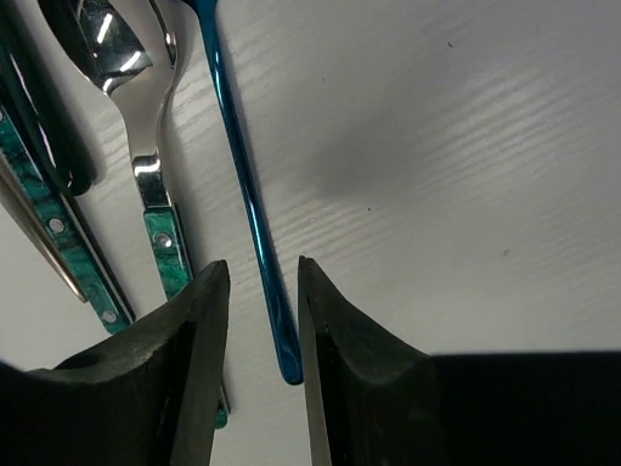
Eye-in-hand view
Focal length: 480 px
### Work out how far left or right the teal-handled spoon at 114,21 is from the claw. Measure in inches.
1.7 in to the left

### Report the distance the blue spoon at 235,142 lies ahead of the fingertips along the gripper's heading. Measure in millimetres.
42 mm

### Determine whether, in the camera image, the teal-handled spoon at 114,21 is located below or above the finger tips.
above

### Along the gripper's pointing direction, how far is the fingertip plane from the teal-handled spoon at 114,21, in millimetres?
49 mm

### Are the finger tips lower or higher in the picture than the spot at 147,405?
higher

